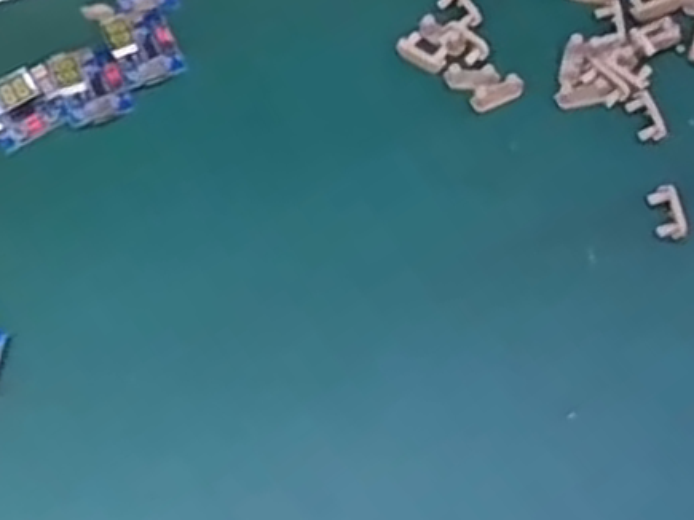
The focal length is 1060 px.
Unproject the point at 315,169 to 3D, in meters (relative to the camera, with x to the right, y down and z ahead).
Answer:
(-0.011, -0.032, 0.385)

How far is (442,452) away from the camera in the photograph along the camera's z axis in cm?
35.8

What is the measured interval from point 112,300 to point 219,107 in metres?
0.08

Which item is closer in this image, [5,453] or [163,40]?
[5,453]

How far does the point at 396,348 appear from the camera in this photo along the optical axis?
36.5cm

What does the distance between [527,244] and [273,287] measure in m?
0.09

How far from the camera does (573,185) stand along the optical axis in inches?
14.16

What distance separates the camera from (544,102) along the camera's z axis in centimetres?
37.5

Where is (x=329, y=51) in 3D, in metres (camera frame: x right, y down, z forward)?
(-0.006, -0.077, 0.398)

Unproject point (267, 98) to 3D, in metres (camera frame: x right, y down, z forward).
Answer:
(-0.028, -0.059, 0.397)

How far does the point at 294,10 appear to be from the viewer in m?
0.41

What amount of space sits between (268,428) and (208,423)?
0.02 metres

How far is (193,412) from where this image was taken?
1.229ft

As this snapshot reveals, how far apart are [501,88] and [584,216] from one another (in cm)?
5.6

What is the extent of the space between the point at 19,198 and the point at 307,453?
0.449 ft

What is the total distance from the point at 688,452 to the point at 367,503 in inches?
4.30

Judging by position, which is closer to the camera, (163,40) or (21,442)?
(21,442)

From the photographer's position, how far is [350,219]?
37.6 cm

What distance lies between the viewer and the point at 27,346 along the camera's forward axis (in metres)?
0.38

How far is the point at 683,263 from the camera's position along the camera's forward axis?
0.35 meters
